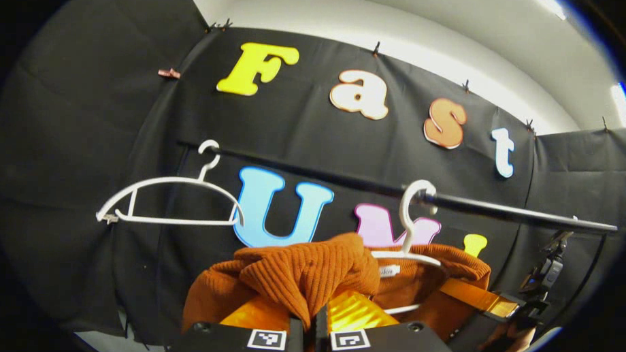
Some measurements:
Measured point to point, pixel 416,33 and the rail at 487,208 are 195.4 cm apart.
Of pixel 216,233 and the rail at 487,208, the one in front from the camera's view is the rail at 487,208.
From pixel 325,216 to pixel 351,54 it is 81.9 cm.
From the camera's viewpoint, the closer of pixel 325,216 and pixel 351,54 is pixel 325,216.
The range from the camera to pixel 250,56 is 83.8 cm.
